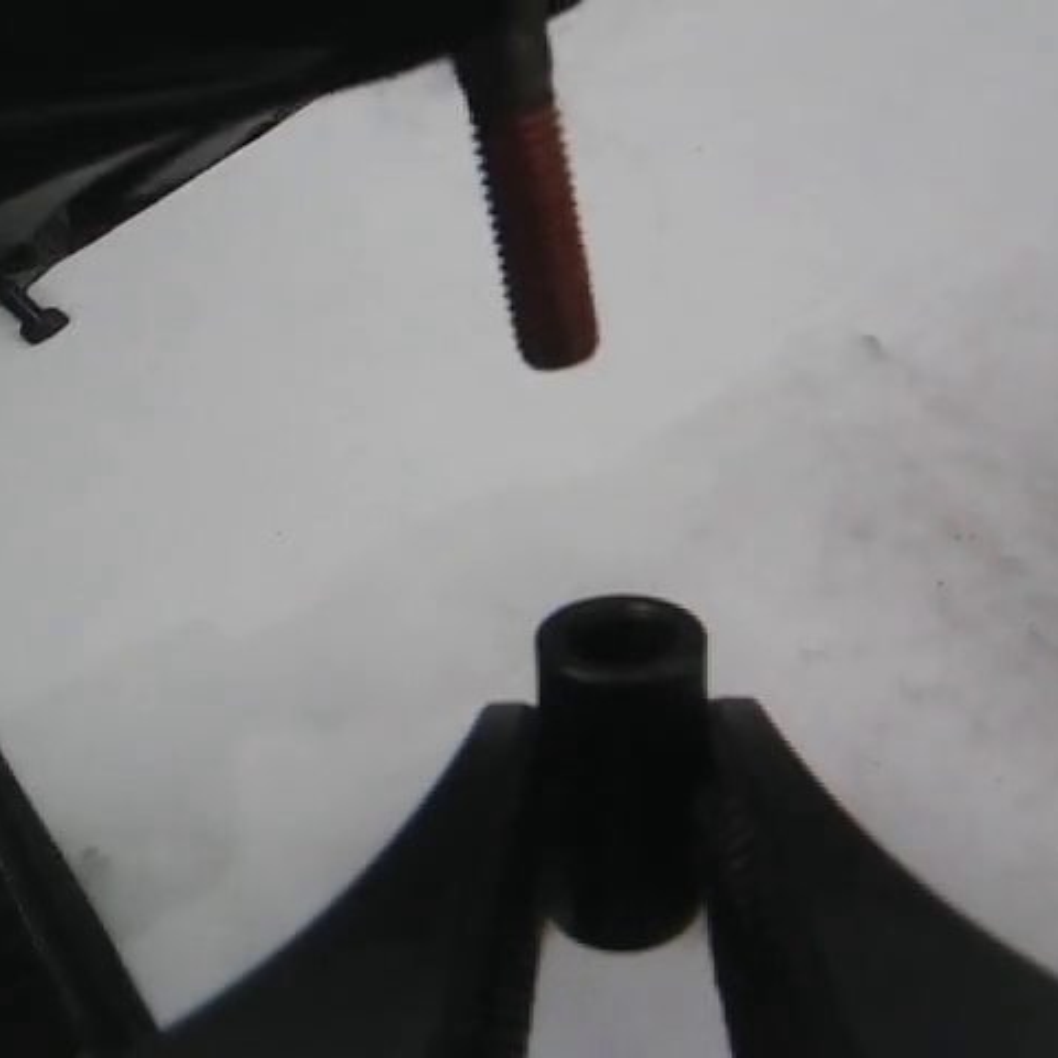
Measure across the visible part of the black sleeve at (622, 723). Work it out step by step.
Physical size: about 3.7 cm
Opposite edges: (622, 596), (622, 951)
Size in the image = 951 - 596 = 355 px
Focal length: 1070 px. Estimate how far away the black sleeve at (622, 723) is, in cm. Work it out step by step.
Depth = focal length * physical size / size in the image = 1070 * 3.7 / 355 = 11.2 cm
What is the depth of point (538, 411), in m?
0.42
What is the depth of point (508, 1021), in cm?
9.1
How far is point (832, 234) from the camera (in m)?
0.44
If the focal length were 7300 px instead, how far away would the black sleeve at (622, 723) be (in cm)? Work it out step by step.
Depth = focal length * physical size / size in the image = 7300 * 3.7 / 355 = 76.1 cm
